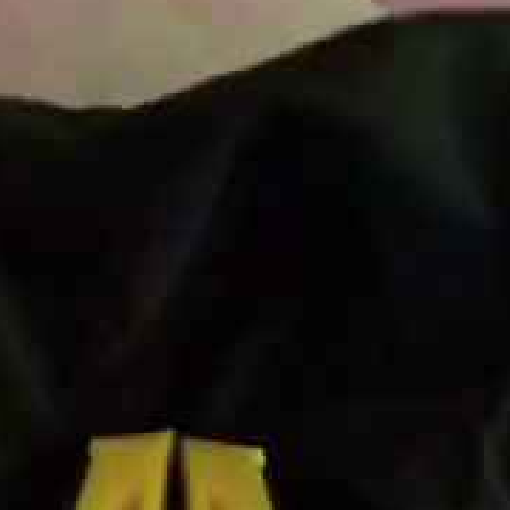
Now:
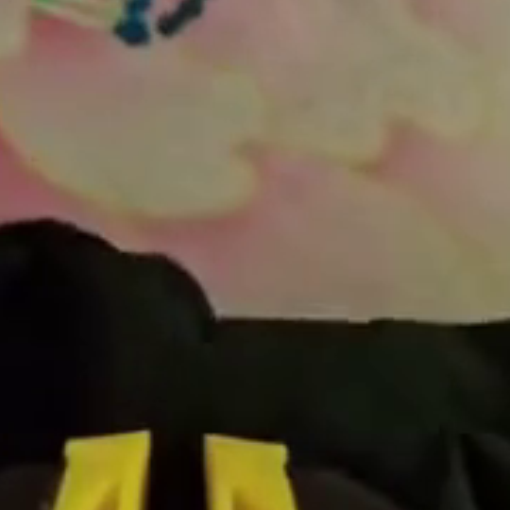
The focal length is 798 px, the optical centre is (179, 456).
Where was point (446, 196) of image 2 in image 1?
out of view
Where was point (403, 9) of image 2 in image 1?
out of view
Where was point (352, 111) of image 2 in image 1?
out of view
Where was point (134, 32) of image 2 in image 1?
out of view
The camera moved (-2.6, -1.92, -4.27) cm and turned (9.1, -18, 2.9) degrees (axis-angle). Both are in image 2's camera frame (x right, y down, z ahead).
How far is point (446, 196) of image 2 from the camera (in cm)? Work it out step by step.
Match in image 1: out of view, so can't triangulate
Depth: about 31.9 cm
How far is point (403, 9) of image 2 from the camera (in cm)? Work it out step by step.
Match in image 1: out of view, so can't triangulate
Depth: about 36.1 cm
